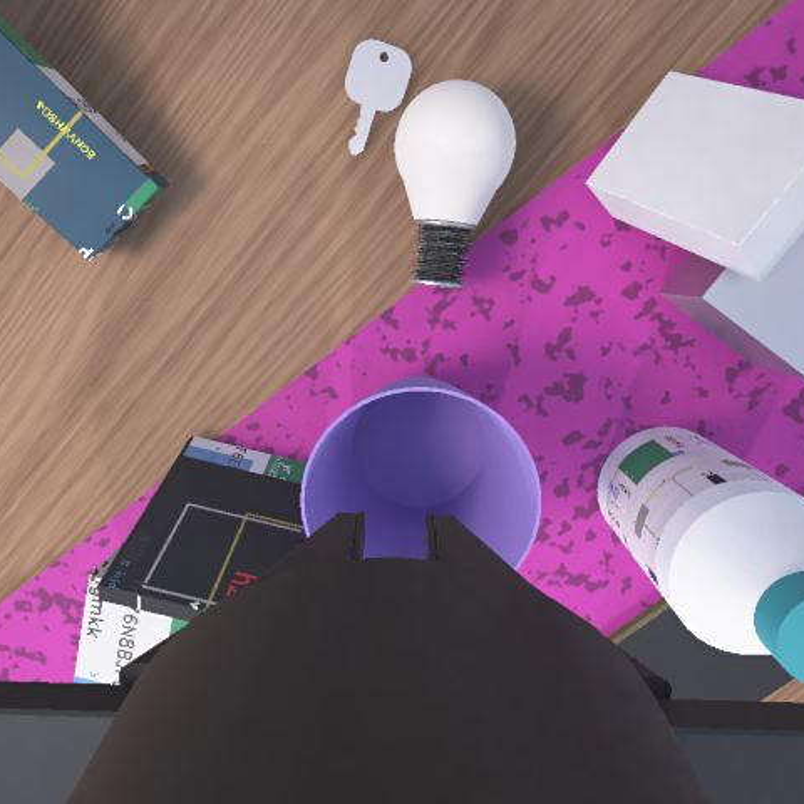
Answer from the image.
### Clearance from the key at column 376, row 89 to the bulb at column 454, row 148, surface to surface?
approx. 1.4 centimeters

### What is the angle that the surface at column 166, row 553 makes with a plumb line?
approx. 23°

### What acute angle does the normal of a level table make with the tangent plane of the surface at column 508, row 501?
approx. 7°

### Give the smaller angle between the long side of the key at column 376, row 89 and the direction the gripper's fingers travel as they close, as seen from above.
approx. 72°

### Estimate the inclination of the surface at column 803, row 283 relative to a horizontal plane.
approx. 0°

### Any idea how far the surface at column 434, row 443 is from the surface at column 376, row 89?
approx. 16.0 centimeters

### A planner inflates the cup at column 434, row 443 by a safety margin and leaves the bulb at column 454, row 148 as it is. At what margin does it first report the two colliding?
approx. 3.8 centimeters

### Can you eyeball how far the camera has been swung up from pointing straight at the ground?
approx. 12°

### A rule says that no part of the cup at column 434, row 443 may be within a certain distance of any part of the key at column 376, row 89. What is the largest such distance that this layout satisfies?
approx. 10.2 centimeters

